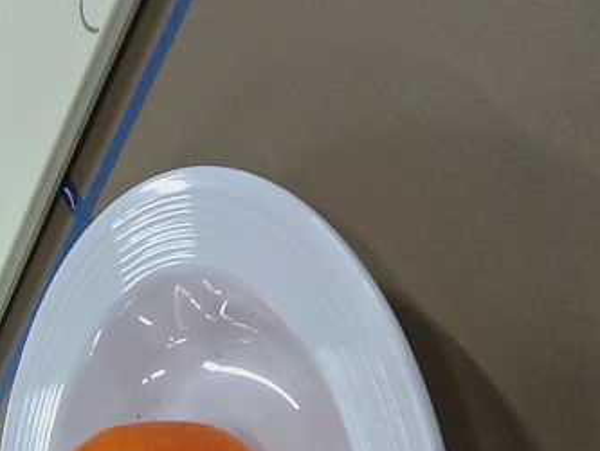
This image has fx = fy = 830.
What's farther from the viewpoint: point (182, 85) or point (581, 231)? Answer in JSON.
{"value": "point (182, 85)"}
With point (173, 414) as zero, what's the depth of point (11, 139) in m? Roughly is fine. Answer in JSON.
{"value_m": 0.16}
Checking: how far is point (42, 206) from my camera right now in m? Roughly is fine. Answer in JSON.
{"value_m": 0.38}
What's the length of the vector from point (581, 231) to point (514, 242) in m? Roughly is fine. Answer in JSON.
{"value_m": 0.02}
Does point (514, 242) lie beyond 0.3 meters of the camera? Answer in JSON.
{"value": false}
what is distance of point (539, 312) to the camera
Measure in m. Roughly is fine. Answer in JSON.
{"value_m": 0.19}
